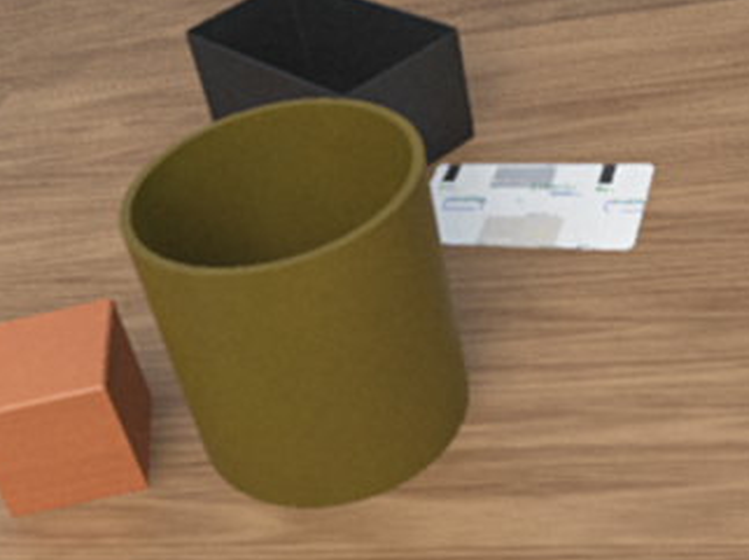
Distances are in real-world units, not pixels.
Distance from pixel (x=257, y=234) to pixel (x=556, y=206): 12.4 cm
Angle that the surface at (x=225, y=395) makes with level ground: 90 deg
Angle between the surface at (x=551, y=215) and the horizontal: 0 deg
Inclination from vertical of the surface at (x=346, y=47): 0 deg
